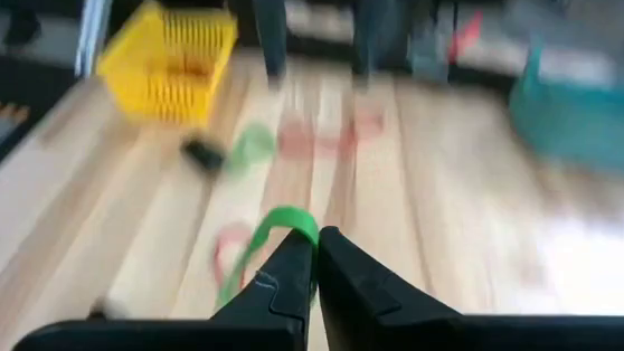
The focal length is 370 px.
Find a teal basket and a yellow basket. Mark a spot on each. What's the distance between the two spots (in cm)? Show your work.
Teal basket: pixel (578, 123), depth ≈ 37.6 cm
Yellow basket: pixel (166, 56), depth ≈ 45.4 cm
Gap in the image plane ≈ 46.4 cm
Depth gap = 45.4 - 37.6 = 7.8 cm
Straight-line distance = sqrt(gap in the image plane^2 + depth gap^2) = sqrt(46.4^2 + 7.8^2) = 47.1 cm
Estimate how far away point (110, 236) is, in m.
0.281
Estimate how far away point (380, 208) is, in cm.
33.7
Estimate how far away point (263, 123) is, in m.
0.401
